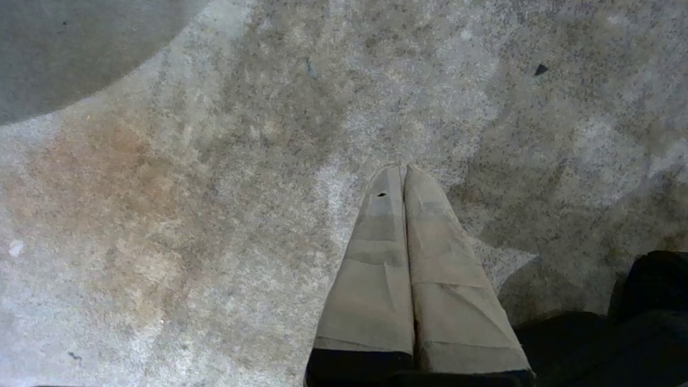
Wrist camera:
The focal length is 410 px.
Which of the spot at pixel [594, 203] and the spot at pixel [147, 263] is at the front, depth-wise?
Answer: the spot at pixel [594, 203]
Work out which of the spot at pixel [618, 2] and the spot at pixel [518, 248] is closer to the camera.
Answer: the spot at pixel [618, 2]
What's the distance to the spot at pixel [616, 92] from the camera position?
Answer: roughly 0.417m
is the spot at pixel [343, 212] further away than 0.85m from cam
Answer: no
